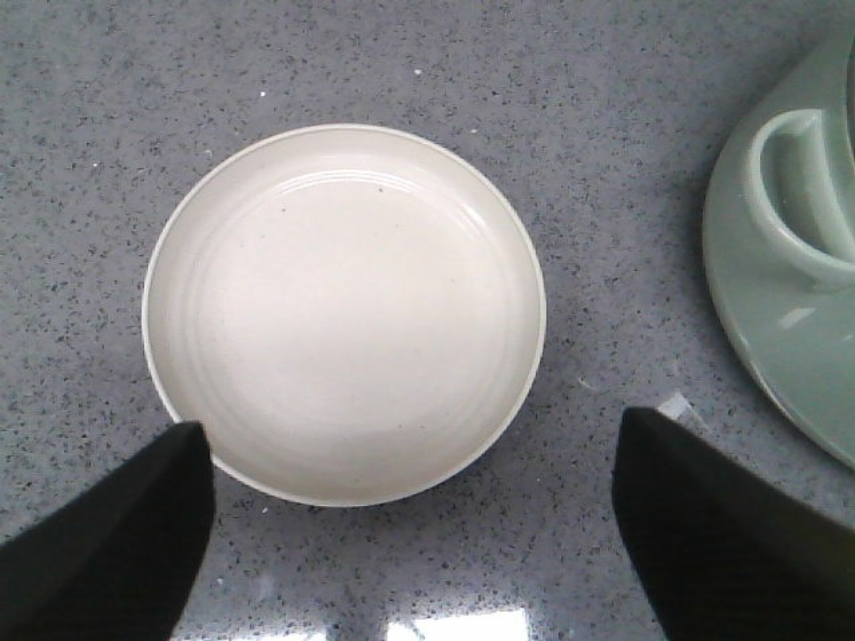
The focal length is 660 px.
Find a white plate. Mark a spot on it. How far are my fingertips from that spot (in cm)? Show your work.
Where the fingertips would meet: pixel (414, 458), depth ≈ 12.0 cm
White plate: pixel (345, 303), depth ≈ 35.0 cm
Ahead = object depth - fingertip depth = 35.0 - 12.0 = 23.0 cm
Right of the fingertips ≈ -3.6 cm
Down from the fingertips ≈ -2.4 cm
Straight-line distance = sqrt(ahead^2 + right^2 + down^2) = sqrt(23.0^2 + (-3.6)^2 + (-2.4)^2) = 23.4 cm
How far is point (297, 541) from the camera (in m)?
0.315
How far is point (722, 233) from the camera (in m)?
0.329
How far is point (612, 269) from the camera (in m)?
0.378
